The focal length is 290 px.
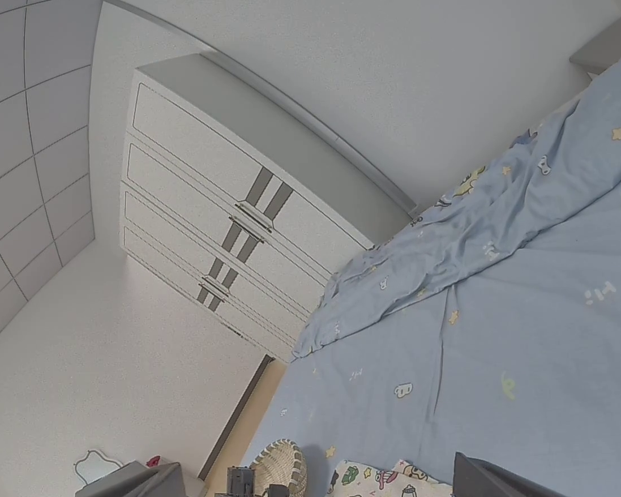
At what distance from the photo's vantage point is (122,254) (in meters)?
3.643

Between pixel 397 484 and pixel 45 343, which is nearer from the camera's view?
pixel 397 484

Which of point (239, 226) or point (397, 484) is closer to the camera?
point (397, 484)

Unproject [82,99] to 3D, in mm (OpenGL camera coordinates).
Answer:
(-1882, 1378, -2063)

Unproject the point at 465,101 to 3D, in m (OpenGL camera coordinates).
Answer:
(0.752, 0.766, -1.344)

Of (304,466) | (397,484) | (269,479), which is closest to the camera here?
(397,484)

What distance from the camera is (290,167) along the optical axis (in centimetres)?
142.3

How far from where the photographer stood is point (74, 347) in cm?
274.4

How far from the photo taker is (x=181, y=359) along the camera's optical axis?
3.298 meters

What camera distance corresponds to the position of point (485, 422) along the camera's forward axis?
1.114 feet

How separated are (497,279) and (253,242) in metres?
1.392

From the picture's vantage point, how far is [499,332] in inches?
17.70

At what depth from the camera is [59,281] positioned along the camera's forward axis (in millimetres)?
3044

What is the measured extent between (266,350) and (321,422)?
75.11 inches

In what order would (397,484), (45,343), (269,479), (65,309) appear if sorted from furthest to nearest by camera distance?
(65,309), (45,343), (269,479), (397,484)

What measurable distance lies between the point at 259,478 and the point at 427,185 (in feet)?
5.475

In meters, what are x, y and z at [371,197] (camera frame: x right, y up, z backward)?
(0.336, 0.289, -1.660)

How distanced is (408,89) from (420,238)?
926 mm

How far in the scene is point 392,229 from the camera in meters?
1.588

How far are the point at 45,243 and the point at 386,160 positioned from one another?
3464 mm

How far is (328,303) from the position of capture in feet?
4.180

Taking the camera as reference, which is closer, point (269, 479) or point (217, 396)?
point (269, 479)

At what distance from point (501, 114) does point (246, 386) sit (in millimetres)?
3785
